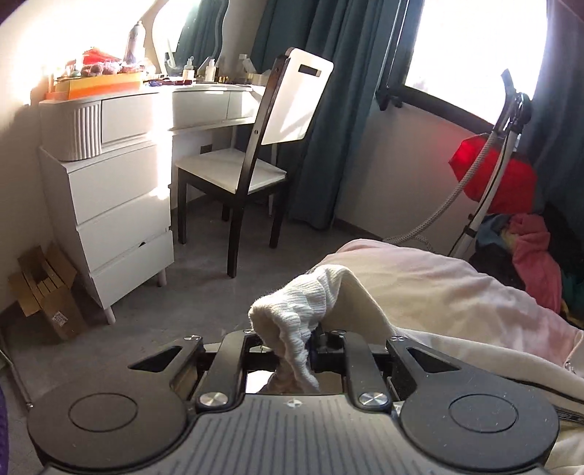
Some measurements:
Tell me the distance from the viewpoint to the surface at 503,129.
65.0cm
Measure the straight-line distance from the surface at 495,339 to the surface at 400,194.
127.7cm
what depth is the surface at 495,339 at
23.6cm
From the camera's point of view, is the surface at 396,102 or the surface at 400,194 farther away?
the surface at 400,194
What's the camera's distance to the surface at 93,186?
55.1cm
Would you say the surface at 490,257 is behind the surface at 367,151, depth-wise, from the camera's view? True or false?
false
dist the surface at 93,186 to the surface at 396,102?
135.0cm
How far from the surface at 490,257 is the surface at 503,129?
54.1cm
